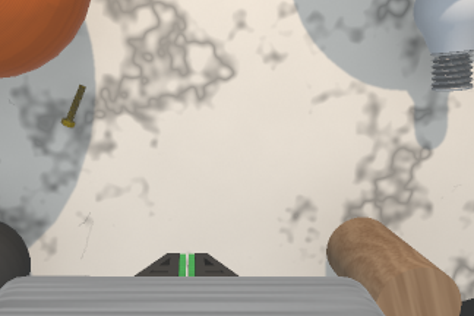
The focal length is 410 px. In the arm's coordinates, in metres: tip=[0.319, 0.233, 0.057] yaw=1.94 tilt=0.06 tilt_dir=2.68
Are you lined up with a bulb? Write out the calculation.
Bulb: pixel (454, 24)
Where the gripper would land: (183, 196)
Gap right in the image ≈ 0.092 m
Gap up in the image ≈ 0.067 m
Image right, in the arm's axes = (cos(yaw), sin(yaw)) = (cos(1.94), sin(1.94)) = (-0.361, 0.933)
Image up, in the arm's axes = (-sin(yaw), cos(yaw)) = (-0.933, -0.361)
Move = gap right × image right + gap up × image up = 0.092 × (-0.361, 0.933) + 0.067 × (-0.933, -0.361) = (-0.096, 0.062) m
Target = tip + move = (0.319, 0.233) + (-0.096, 0.062) = (0.223, 0.295) m
Length of the move = √((-0.096)² + 0.062²) = 0.114 m
Lined up (within 0.02 m)? 0.114 ≥ 0.02, so no
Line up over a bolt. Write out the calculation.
Bolt: pixel (73, 107)
Where the gripper would land: (183, 196)
Gap right in the image ≈ -0.043 m
Gap up in the image ≈ 0.037 m
Image right, in the arm's axes = (cos(yaw), sin(yaw)) = (cos(1.94), sin(1.94)) = (-0.361, 0.933)
Image up, in the arm's axes = (-sin(yaw), cos(yaw)) = (-0.933, -0.361)
Move = gap right × image right + gap up × image up = -0.043 × (-0.361, 0.933) + 0.037 × (-0.933, -0.361) = (-0.019, -0.053) m
Target = tip + move = (0.319, 0.233) + (-0.019, -0.053) = (0.300, 0.180) m
Length of the move = √((-0.019)² + (-0.053)²) = 0.056 m
Lined up already (within 0.02 m)? 0.056 ≥ 0.02, so no
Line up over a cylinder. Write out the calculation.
Cylinder: pixel (397, 280)
Where the gripper would land: (183, 196)
Gap right in the image ≈ 0.068 m
Gap up in the image ≈ -0.015 m
Image right, in the arm's axes = (cos(yaw), sin(yaw)) = (cos(1.94), sin(1.94)) = (-0.361, 0.933)
Image up, in the arm's axes = (-sin(yaw), cos(yaw)) = (-0.933, -0.361)
Move = gap right × image right + gap up × image up = 0.068 × (-0.361, 0.933) + (-0.015) × (-0.933, -0.361) = (-0.011, 0.069) m
Target = tip + move = (0.319, 0.233) + (-0.011, 0.069) = (0.308, 0.302) m
Length of the move = √((-0.011)² + 0.069²) = 0.070 m
Lined up already (within 0.02 m)? 0.070 ≥ 0.02, so no
